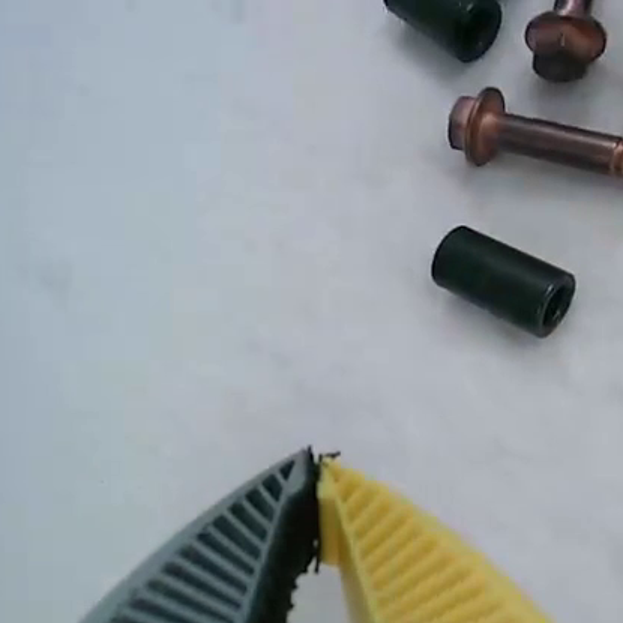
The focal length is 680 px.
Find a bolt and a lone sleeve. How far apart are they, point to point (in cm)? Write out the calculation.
Bolt: pixel (592, 146), depth ≈ 17.8 cm
Lone sleeve: pixel (503, 281), depth ≈ 17.7 cm
Offset across the image ≈ 4.2 cm
Depth offset = 17.8 − 17.7 = 0.1 cm
Total distance = √(offset across the image² + depth offset²) = √(4.2² + 0.1²) = 4.2 cm
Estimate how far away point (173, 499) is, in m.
0.265
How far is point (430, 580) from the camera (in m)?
0.099
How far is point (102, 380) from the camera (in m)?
0.309
